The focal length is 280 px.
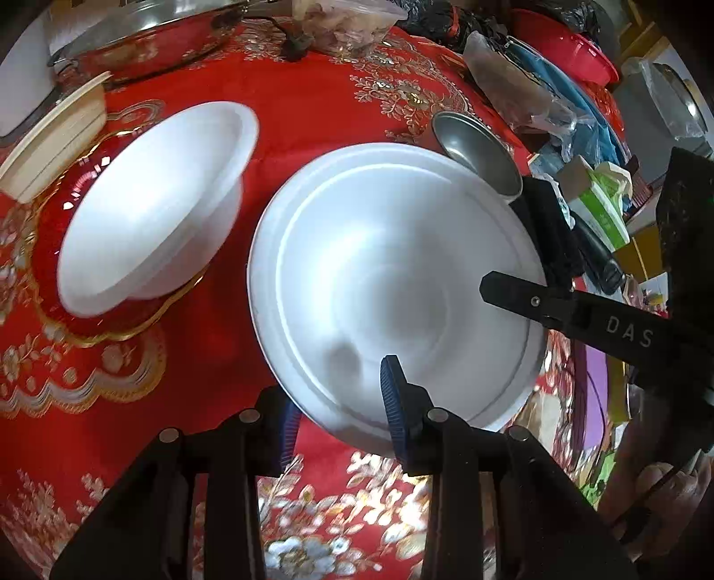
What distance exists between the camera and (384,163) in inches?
5.23

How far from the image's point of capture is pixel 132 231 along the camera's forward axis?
5.07 inches

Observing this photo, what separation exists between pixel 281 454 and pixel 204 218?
0.076 metres

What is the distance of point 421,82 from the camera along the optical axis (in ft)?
0.968

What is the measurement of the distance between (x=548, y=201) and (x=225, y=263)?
329mm

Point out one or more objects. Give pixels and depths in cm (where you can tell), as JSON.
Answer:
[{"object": "white foam bowl", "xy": [156, 201], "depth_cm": 13.7}, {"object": "red gold-edged plate", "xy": [46, 260]}, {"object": "small grey metal bowl", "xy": [480, 152], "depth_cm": 22.9}, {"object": "large round white foam plate", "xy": [393, 286], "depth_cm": 15.8}]

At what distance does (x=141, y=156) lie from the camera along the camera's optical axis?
0.123 metres

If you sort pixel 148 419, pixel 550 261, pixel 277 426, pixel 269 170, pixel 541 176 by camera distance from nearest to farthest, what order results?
pixel 277 426, pixel 148 419, pixel 269 170, pixel 550 261, pixel 541 176

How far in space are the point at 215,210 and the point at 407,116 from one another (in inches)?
10.36

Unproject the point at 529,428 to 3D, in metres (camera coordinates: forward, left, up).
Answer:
(0.173, -0.157, -0.114)

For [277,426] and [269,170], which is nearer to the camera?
[277,426]

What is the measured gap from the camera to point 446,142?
0.226 meters

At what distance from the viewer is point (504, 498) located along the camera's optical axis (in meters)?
0.048

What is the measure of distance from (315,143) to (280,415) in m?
0.202

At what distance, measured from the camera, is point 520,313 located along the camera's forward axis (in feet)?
0.386

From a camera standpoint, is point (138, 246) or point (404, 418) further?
point (138, 246)

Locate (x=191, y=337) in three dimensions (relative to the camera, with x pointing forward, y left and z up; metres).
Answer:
(0.138, 0.086, -0.025)

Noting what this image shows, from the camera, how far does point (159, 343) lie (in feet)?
0.429
